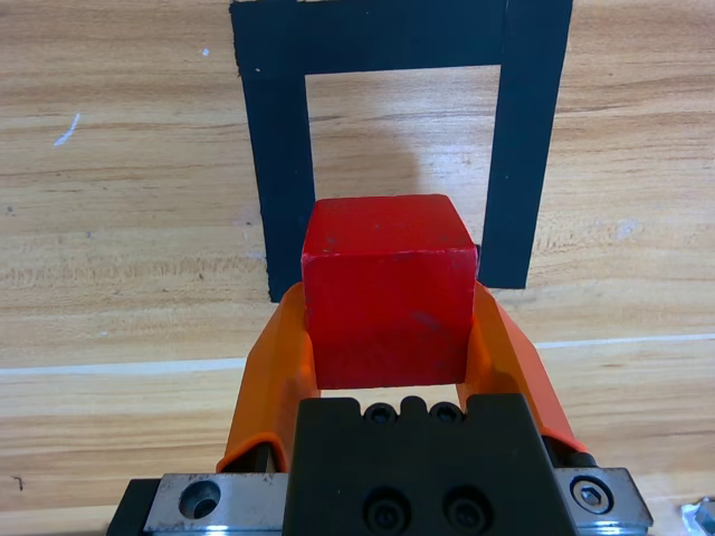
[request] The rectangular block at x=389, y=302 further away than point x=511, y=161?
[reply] no
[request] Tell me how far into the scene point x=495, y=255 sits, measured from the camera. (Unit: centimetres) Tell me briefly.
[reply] The range from the camera to point x=495, y=255 is 16.9 cm.
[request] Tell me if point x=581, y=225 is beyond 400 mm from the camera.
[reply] no
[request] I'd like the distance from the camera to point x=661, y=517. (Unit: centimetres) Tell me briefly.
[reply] Seen from the camera, point x=661, y=517 lies at a depth of 24.9 cm.
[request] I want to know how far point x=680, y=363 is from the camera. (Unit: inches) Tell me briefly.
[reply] Point x=680, y=363 sits 7.8 in from the camera.
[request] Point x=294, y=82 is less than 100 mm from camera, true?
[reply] no
